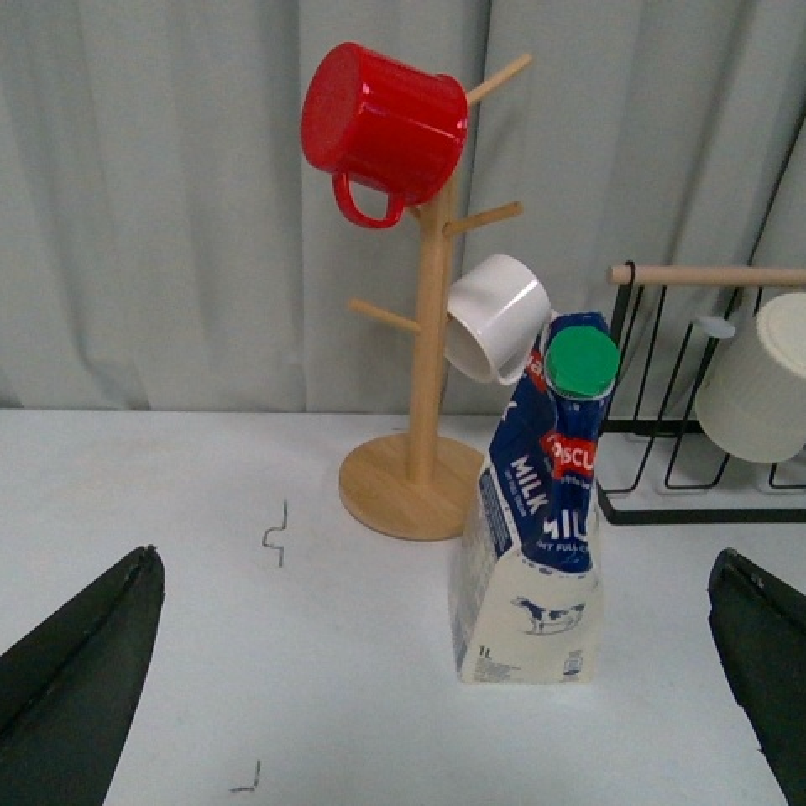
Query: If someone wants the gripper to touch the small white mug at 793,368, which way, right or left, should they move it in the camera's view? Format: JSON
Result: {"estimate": "right"}
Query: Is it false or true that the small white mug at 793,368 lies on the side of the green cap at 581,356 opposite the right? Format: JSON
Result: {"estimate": "false"}
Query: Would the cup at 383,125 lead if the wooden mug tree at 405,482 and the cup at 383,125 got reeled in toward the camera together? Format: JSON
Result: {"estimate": "yes"}
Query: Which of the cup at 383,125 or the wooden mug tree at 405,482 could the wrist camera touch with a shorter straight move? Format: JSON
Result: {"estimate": "the cup"}
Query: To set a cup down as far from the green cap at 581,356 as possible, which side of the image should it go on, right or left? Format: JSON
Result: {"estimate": "left"}
